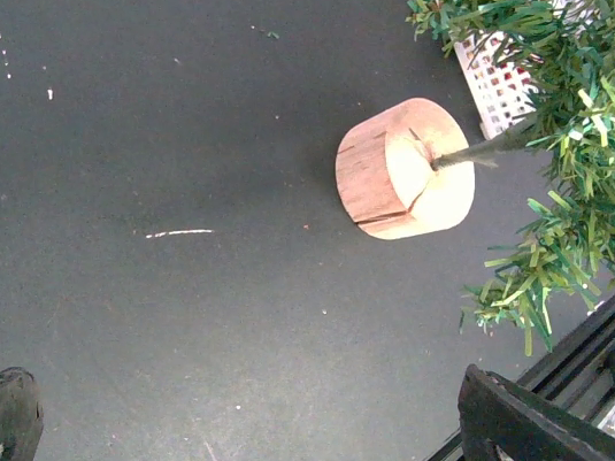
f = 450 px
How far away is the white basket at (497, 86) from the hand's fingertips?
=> 44.5 centimetres.
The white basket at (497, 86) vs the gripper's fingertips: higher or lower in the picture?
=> Higher.
